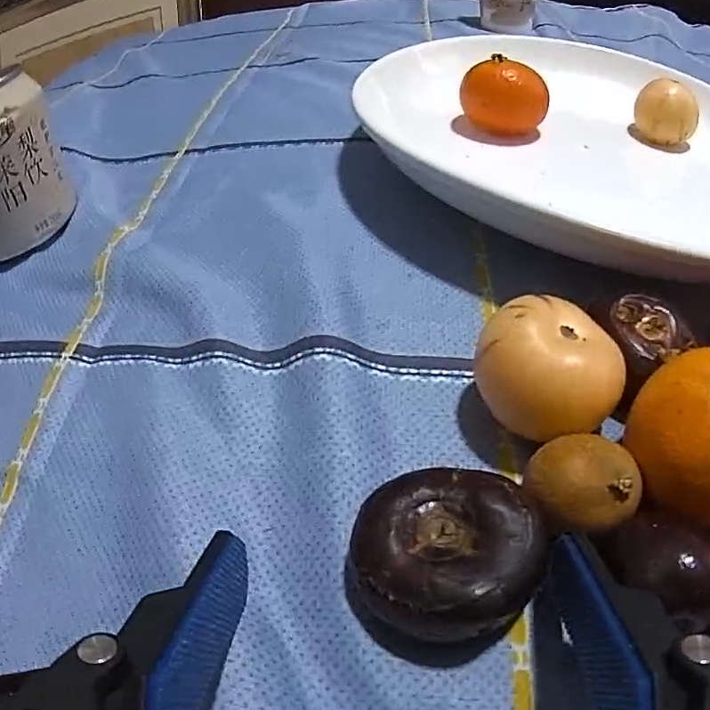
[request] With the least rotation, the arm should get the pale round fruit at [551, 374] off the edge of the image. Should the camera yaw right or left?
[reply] Left.
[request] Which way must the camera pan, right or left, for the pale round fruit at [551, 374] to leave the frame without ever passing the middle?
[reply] Left.
